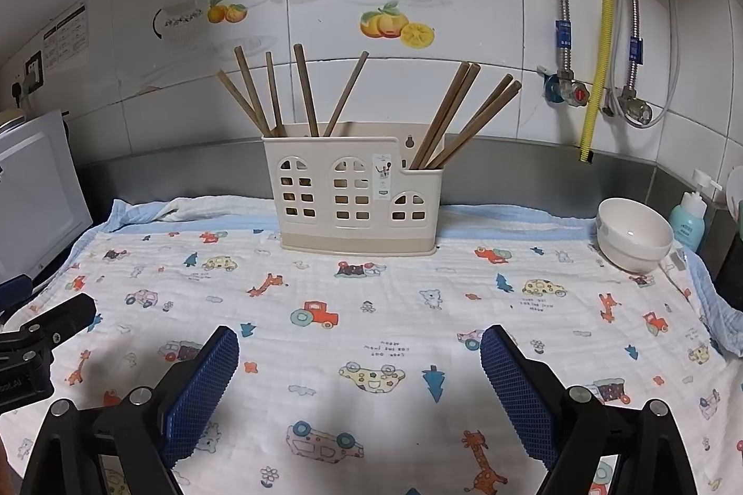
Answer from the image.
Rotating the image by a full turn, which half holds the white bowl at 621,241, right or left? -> Right
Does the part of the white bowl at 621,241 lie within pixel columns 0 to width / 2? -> No
